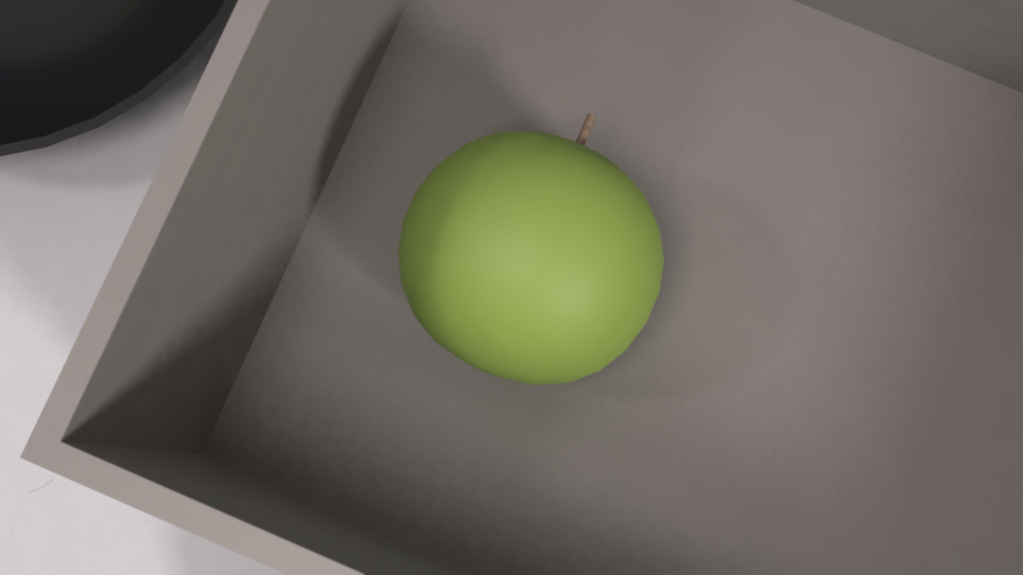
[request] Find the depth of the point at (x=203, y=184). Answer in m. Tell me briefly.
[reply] Estimated at 0.269 m.
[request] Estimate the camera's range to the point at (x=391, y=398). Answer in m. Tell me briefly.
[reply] Looks like 0.367 m.
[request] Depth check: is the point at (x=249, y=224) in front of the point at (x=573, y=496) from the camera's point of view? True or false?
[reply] True
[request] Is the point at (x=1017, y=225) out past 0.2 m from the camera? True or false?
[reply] True
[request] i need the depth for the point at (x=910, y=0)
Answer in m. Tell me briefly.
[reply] 0.355 m or so.
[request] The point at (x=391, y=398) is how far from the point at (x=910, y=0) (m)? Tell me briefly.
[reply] Roughly 0.180 m in a straight line.
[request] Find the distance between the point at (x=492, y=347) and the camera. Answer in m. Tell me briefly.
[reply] Close to 0.316 m.
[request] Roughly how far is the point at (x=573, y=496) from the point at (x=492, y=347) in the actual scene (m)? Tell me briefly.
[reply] Around 0.068 m.
